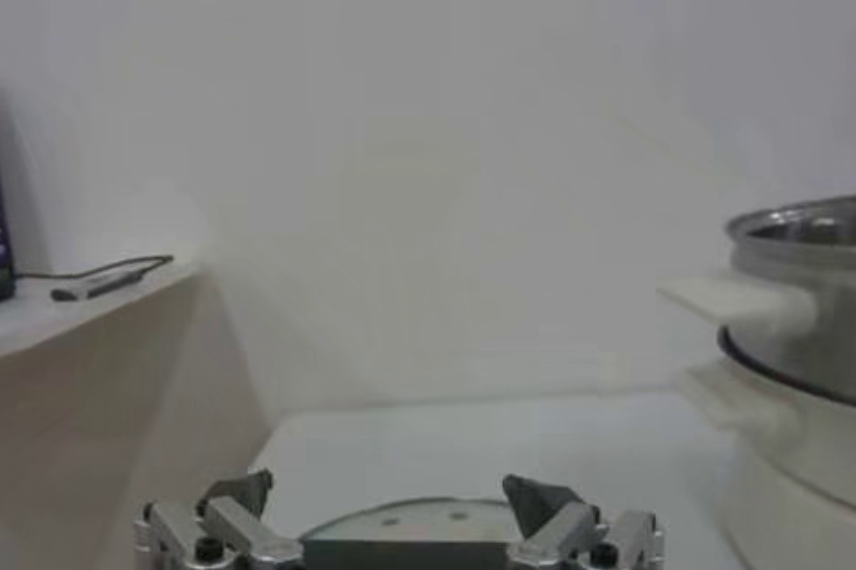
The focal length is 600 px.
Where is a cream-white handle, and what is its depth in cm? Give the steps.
Pixel: (731, 299)
Edges: (662, 287), (816, 315)
Apparent span = sqrt((816 - 662)^2 + (315 - 287)^2) = 157 px
True span: about 8.4 cm
Depth = focal length * true span / apparent span = 600 * 8.4 / 157 = 32.1 cm
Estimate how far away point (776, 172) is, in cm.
61.8
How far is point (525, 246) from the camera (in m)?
0.671
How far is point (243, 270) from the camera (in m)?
0.729
